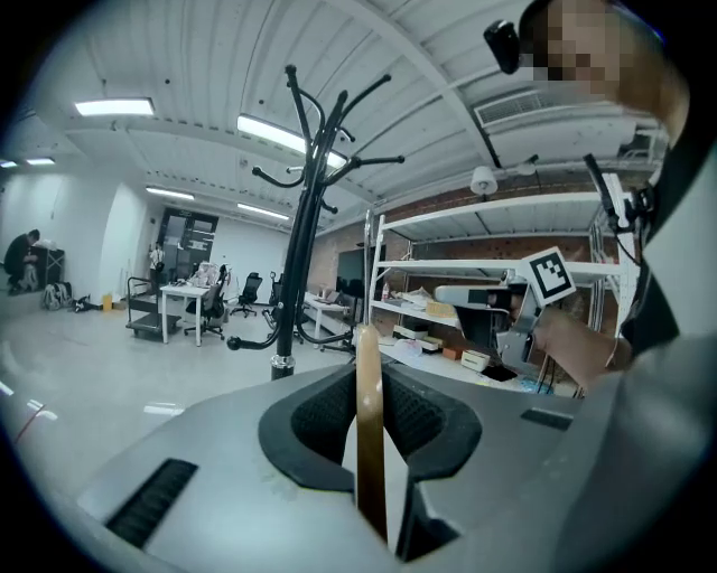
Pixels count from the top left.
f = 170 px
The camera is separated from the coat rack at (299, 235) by 0.31 metres.
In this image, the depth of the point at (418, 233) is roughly 1.85 metres.
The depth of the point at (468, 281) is 1.62 metres.
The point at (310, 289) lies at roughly 4.83 metres from the camera.
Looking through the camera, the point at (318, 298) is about 3.62 metres away.
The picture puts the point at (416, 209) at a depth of 2.32 metres.
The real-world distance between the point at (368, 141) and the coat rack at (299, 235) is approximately 2.15 metres.
